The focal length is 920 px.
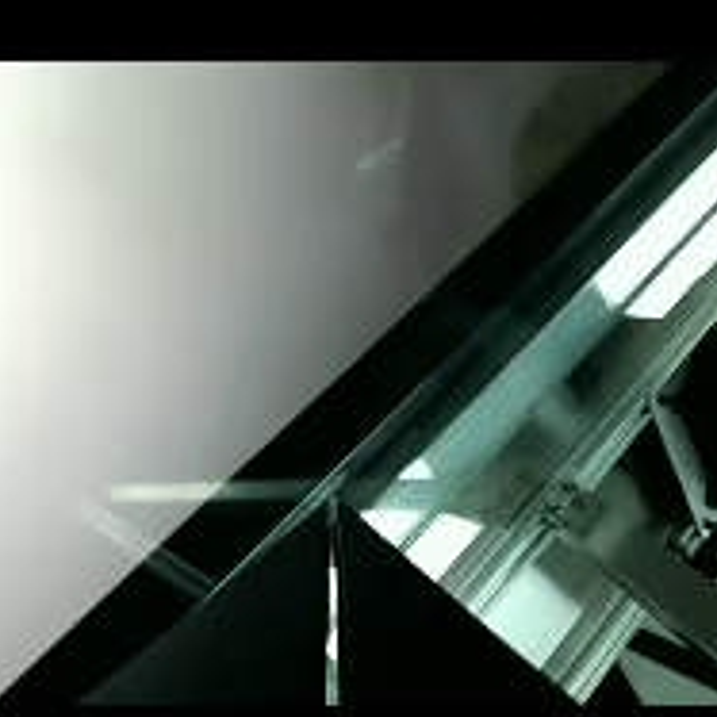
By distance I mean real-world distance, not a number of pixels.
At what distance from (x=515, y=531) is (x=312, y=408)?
17.9 centimetres

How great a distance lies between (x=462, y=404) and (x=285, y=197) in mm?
184

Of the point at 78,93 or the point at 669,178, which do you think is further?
the point at 669,178

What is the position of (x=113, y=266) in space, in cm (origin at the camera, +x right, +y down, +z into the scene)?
(-11.1, -4.2, 41.5)

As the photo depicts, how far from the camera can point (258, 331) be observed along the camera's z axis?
470 millimetres

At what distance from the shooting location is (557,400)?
2.045ft

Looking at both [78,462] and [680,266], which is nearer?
[78,462]

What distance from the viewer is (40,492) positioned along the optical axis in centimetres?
40.8

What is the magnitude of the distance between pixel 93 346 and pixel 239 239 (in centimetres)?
9.1

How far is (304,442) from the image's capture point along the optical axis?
0.509 m

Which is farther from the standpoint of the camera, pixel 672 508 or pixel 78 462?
pixel 672 508

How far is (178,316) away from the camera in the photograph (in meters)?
0.440

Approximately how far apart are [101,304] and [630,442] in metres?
0.393

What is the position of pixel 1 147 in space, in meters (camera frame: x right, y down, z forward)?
(-0.146, -0.087, 0.377)

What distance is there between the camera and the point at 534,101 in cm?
57.7

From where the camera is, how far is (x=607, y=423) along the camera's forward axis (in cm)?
64.2

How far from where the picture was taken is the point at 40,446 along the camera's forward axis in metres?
0.405

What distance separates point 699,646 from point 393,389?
21.8 cm

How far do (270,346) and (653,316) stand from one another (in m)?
0.326

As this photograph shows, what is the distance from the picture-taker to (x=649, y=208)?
66.2cm

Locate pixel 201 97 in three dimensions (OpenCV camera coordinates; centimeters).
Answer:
(-7.3, -12.1, 43.1)
